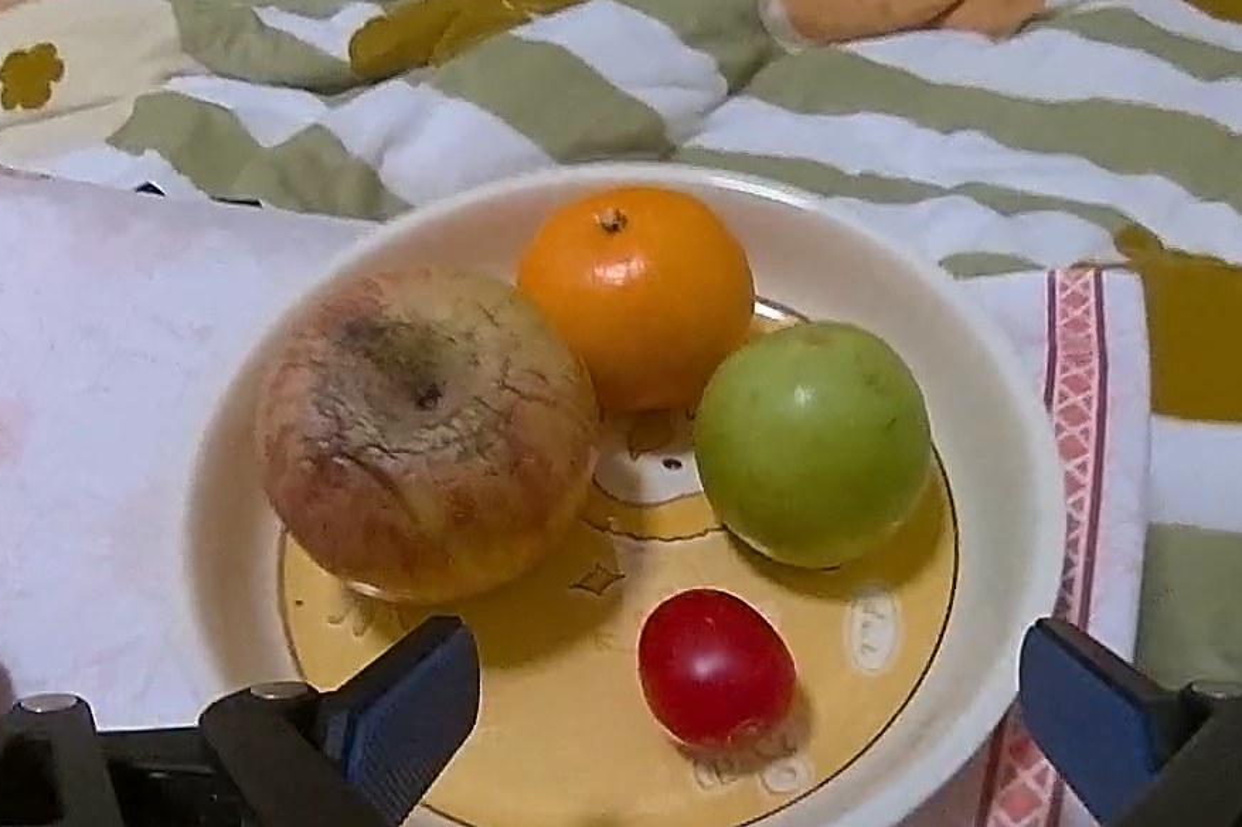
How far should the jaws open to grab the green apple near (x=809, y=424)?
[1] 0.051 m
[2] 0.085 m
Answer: [1]
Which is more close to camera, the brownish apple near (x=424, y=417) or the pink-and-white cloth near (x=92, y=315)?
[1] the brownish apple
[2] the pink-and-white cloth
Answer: [1]
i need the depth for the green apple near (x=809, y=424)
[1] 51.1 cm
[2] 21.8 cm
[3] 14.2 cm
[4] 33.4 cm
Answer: [2]
